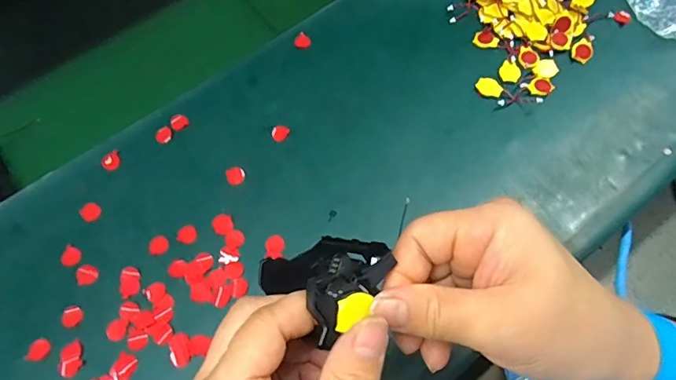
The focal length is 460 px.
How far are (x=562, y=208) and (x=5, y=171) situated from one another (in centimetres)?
50.7

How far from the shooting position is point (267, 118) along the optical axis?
0.448 m

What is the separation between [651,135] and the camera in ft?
1.385

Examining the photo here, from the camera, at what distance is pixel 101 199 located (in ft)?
1.375

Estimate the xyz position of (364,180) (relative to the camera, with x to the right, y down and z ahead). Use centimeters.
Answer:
(2.4, -0.9, 41.9)

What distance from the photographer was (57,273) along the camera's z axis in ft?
1.286

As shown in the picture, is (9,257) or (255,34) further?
(255,34)

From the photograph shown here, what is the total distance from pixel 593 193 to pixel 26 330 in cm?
48.7

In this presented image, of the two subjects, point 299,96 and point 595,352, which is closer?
point 595,352

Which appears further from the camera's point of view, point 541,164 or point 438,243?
point 541,164

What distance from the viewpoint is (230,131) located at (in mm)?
444

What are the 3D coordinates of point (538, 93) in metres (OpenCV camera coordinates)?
(0.193, -0.093, 0.442)

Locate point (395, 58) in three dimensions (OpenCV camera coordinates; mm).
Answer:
(59, -135, 473)

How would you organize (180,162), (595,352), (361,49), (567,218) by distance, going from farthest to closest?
(361,49), (180,162), (567,218), (595,352)

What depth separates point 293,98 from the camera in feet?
1.497

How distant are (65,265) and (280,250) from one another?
7.30 inches

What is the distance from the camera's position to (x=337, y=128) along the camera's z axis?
1.448 ft

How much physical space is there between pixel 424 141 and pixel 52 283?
346 mm

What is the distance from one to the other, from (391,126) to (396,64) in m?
0.075

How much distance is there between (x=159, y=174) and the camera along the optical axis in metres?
0.427

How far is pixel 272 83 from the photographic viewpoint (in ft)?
1.525

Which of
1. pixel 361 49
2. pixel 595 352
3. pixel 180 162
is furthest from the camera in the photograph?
pixel 361 49

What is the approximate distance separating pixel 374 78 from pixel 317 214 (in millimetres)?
156
